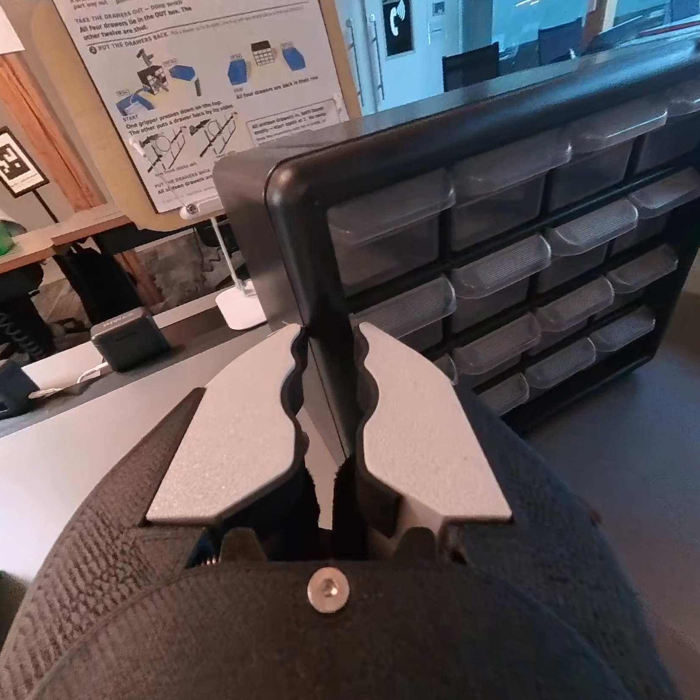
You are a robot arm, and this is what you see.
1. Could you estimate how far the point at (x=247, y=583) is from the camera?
That's 0.049 meters.
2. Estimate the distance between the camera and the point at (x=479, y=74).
Roughly 2.825 meters from the viewpoint.
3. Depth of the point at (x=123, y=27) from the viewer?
It's roughly 0.358 meters from the lens.
